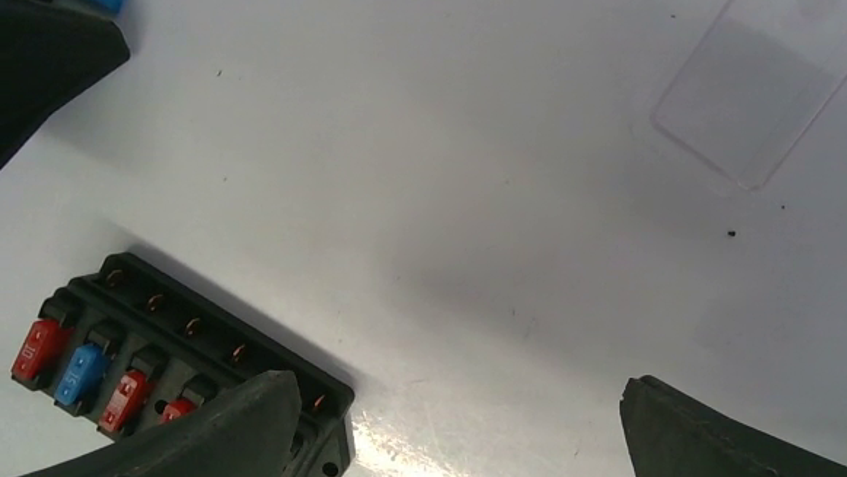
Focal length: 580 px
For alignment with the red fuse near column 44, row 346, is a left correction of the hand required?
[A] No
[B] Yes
B
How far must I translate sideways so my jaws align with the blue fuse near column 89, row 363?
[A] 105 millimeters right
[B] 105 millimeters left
B
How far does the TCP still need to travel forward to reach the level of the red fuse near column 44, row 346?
18 millimeters
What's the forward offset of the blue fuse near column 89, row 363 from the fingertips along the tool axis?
13 millimeters
